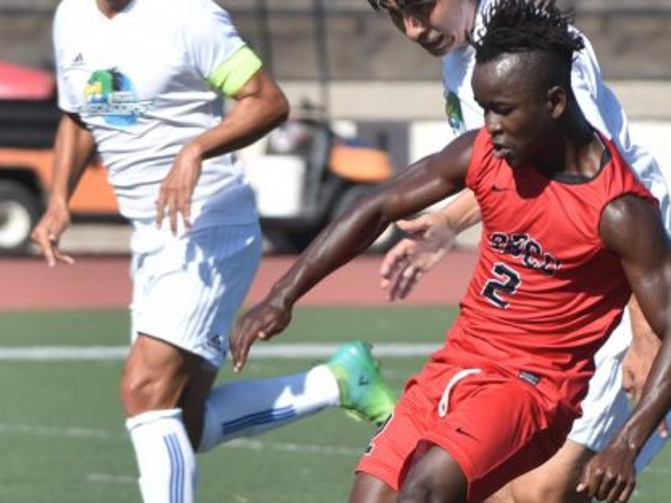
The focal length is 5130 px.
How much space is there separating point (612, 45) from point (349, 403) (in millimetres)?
39684

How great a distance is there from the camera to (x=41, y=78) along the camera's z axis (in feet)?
172

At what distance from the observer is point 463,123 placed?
45.1ft

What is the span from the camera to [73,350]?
34.4m

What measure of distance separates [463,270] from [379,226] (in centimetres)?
3632

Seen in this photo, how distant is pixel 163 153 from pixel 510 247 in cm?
518

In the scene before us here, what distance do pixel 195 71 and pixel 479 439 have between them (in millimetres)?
5328

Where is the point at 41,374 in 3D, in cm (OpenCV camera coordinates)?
(-181, 76, 3147)

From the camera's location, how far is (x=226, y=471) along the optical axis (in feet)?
77.9

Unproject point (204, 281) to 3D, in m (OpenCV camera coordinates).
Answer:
(-0.43, 0.10, 16.89)

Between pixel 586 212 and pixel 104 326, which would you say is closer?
pixel 586 212

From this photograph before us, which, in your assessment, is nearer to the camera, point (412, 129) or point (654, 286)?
point (654, 286)

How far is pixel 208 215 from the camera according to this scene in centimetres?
1705

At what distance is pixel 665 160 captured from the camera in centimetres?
5704

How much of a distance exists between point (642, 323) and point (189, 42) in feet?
13.5

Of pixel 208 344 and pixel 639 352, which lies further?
pixel 208 344

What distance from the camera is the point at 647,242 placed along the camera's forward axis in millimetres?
11520

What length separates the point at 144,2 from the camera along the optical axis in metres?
16.9

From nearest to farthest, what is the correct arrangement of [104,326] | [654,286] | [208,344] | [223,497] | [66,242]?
[654,286] → [208,344] → [223,497] → [104,326] → [66,242]

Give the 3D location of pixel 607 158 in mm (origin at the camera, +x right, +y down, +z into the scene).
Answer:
(626, -214, 11826)

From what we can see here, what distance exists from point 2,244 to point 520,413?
3850 cm

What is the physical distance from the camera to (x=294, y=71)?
56.3 m

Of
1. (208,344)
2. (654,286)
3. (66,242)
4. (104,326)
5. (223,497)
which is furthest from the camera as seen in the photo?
(66,242)
